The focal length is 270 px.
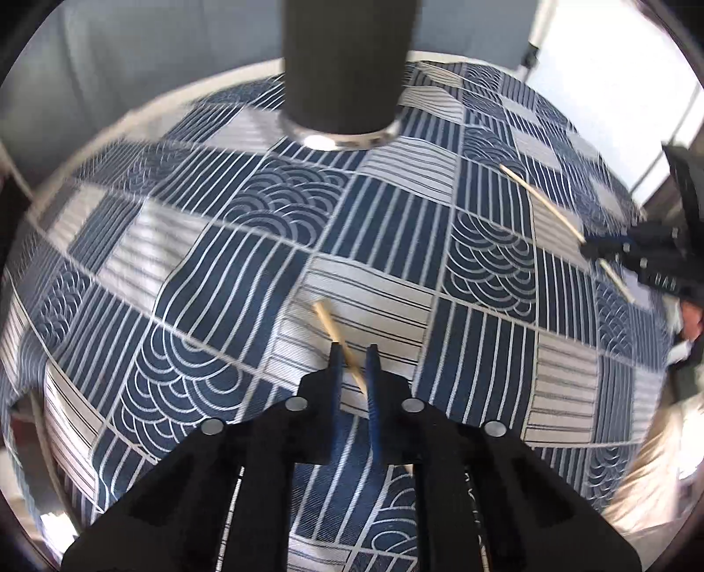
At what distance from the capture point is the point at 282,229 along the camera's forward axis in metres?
0.164

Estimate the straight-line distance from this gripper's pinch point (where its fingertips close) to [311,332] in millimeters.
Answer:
24

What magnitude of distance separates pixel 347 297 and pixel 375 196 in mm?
80

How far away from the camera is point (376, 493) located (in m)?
0.105

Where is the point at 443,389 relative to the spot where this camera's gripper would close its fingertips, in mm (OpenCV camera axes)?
(50, 20, 1)

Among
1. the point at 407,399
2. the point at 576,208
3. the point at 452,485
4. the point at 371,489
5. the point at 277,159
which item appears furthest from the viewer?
the point at 576,208

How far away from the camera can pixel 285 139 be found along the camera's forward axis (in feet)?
0.676

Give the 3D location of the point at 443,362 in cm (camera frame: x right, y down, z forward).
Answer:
(5.0, 4.1, 13.8)

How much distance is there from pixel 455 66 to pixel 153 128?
48.8 cm

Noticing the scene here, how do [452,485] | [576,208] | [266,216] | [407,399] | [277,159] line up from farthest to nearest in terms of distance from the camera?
[576,208]
[277,159]
[266,216]
[407,399]
[452,485]

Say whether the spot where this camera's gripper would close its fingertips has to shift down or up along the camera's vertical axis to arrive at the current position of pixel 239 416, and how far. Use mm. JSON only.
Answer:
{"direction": "down", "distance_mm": 30}

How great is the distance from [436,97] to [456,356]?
314 millimetres

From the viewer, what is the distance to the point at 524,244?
182 mm

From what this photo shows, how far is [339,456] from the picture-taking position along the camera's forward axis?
11.2 cm

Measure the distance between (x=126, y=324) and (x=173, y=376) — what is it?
0.051m

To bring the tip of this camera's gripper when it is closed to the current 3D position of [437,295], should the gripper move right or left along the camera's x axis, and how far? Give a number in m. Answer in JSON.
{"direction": "right", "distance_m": 0.051}

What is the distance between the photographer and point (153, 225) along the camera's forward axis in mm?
157

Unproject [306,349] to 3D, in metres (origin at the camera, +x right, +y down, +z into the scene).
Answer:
(-0.022, 0.032, 0.134)

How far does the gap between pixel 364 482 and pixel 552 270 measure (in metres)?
0.202

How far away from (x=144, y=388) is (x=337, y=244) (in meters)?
0.146

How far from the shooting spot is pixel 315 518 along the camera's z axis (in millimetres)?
97

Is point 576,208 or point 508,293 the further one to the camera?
point 576,208

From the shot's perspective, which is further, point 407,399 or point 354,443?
point 354,443

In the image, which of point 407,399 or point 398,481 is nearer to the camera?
point 407,399

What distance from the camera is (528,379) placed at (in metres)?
0.136

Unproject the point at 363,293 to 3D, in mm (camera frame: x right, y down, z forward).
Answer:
(7, 4, 151)

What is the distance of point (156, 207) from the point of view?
165 millimetres
